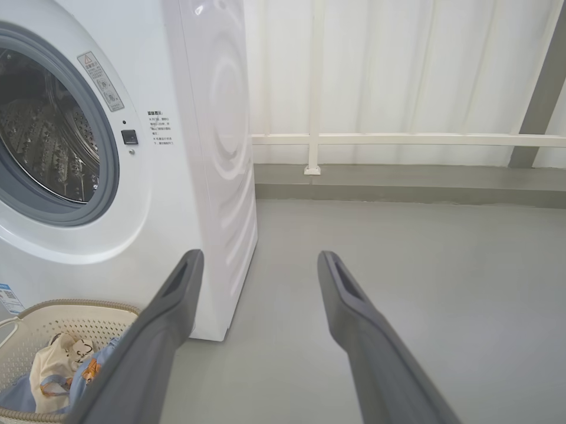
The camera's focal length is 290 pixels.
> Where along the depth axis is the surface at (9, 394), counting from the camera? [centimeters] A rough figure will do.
45 centimeters
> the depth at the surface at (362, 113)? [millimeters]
1320 millimeters
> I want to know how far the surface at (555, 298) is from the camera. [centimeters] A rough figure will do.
77 centimeters
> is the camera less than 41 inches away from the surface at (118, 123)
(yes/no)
Yes
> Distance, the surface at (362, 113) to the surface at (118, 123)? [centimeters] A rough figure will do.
111 centimeters
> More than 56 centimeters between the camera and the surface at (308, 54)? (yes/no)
Yes
